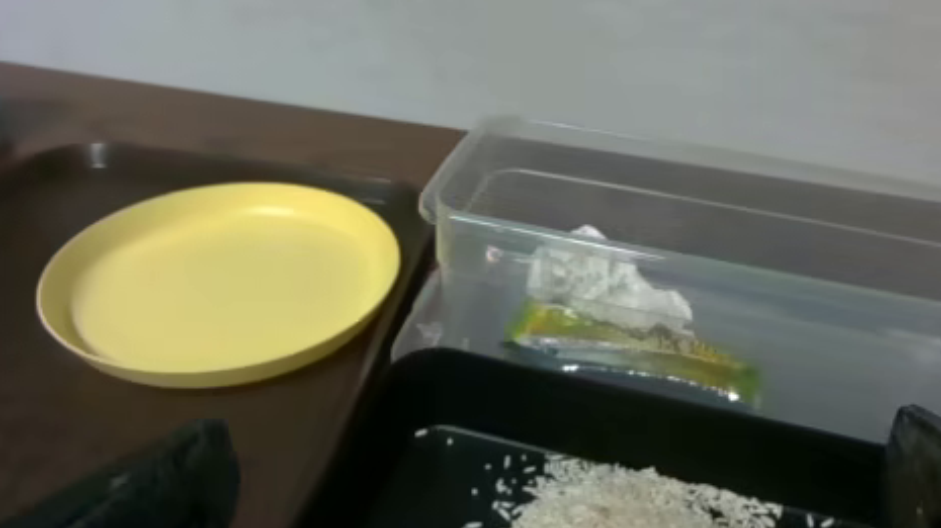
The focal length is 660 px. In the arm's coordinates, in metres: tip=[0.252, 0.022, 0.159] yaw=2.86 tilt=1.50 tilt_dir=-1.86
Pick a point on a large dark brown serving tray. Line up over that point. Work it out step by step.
Large dark brown serving tray: pixel (19, 417)
Spot straight below the gripper: below the image
Offset right in the image ≈ -0.225 m
Offset up in the image ≈ 0.146 m
Image right, in the arm's axes = (cos(yaw), sin(yaw)) = (cos(2.86), sin(2.86)) = (-0.961, 0.278)
Image up, in the arm's axes = (-sin(yaw), cos(yaw)) = (-0.278, -0.961)
Move = offset right × image right + offset up × image up = -0.225 × (-0.961, 0.278) + 0.146 × (-0.278, -0.961) = (0.176, -0.203) m
Goal = tip + move = (0.252, 0.022) + (0.176, -0.203) = (0.428, -0.181) m
Distance to move = √(0.176² + (-0.203)²) = 0.269 m
Already lined up (within 0.02 m)? 0.269 ≥ 0.02, so no
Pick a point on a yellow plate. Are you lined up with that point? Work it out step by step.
Yellow plate: pixel (221, 282)
Spot straight below the gripper: below the image
Offset right in the image ≈ -0.178 m
Offset up in the image ≈ 0.248 m
Image right, in the arm's axes = (cos(yaw), sin(yaw)) = (cos(2.86), sin(2.86)) = (-0.961, 0.278)
Image up, in the arm's axes = (-sin(yaw), cos(yaw)) = (-0.278, -0.961)
Move = offset right × image right + offset up × image up = -0.178 × (-0.961, 0.278) + 0.248 × (-0.278, -0.961) = (0.102, -0.288) m
Goal = tip + move = (0.252, 0.022) + (0.102, -0.288) = (0.354, -0.266) m
Distance to move = √(0.102² + (-0.288)²) = 0.306 m
Lined up (within 0.02 m)? 0.306 ≥ 0.02, so no
